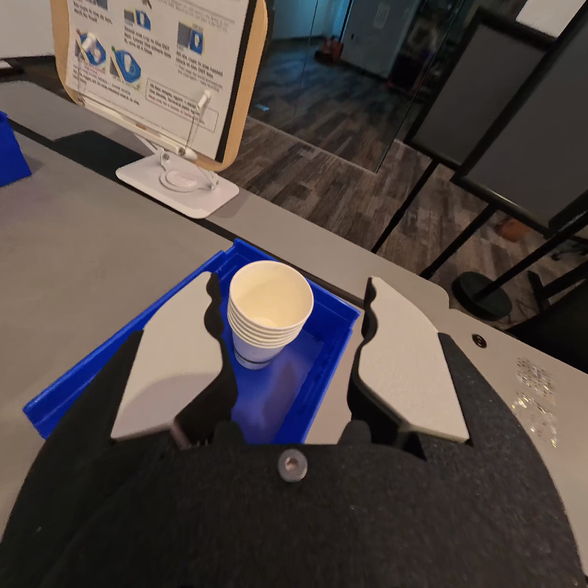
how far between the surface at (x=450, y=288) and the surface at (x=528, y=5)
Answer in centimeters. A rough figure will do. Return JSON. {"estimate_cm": 285}
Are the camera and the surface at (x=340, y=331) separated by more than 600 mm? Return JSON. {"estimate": false}
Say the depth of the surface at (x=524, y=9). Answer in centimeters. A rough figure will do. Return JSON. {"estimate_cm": 229}
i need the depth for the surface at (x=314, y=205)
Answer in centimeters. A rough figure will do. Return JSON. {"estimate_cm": 196}
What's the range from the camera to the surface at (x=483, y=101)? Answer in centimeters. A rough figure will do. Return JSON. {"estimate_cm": 67}
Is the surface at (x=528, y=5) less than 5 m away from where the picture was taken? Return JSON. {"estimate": true}
